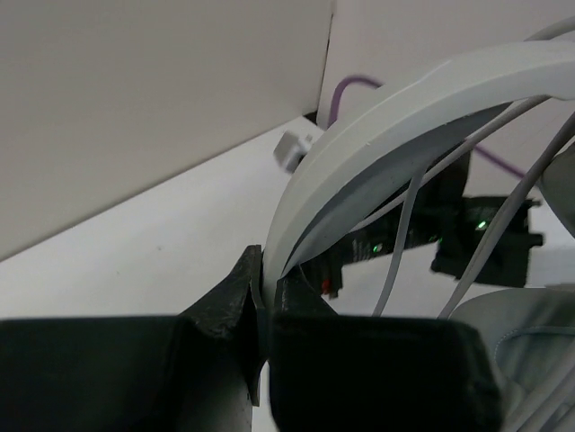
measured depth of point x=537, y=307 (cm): 17.4
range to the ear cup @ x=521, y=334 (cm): 16.9
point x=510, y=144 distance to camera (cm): 66.7
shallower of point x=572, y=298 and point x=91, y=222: point x=572, y=298
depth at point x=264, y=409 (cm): 50.4
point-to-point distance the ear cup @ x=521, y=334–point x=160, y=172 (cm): 70.4
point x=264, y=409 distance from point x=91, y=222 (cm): 46.9
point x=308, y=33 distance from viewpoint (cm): 78.6
